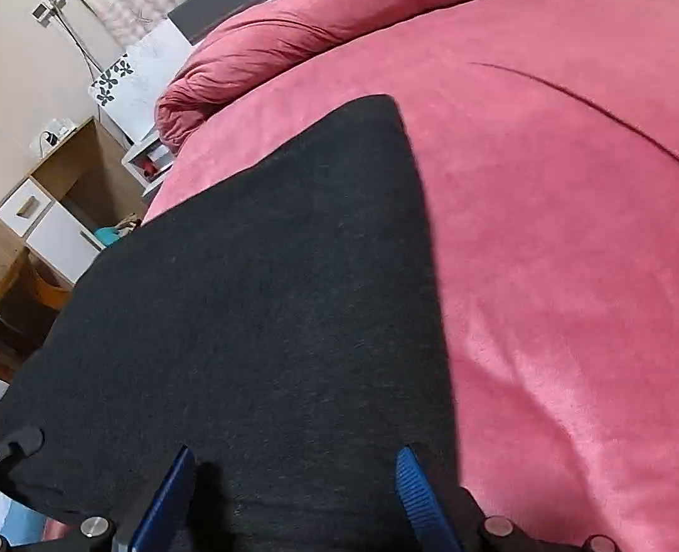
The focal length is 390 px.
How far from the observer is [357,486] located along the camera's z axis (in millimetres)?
118

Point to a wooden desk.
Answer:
(41, 221)

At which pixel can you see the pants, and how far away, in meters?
(273,315), 0.194 meters

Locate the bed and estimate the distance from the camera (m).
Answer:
(618,284), 0.152 m

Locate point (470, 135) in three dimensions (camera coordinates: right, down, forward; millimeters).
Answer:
(103, -112, 277)

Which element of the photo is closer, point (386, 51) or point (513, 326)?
point (513, 326)

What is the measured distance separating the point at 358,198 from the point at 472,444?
0.531 feet

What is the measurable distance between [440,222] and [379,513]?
16.6 centimetres

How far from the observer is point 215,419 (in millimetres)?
153

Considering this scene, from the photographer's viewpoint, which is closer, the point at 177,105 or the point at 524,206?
the point at 524,206

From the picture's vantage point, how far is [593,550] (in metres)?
0.056

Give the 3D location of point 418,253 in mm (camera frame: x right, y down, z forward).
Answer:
(43, -13, 208)

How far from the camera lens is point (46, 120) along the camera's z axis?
1587 millimetres

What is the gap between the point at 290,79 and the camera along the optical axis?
0.690m

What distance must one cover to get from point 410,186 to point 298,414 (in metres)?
0.168

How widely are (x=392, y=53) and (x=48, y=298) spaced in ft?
4.318

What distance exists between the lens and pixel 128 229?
1.749 metres

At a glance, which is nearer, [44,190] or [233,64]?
[233,64]

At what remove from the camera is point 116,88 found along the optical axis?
4.990 feet

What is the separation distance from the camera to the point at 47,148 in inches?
64.95
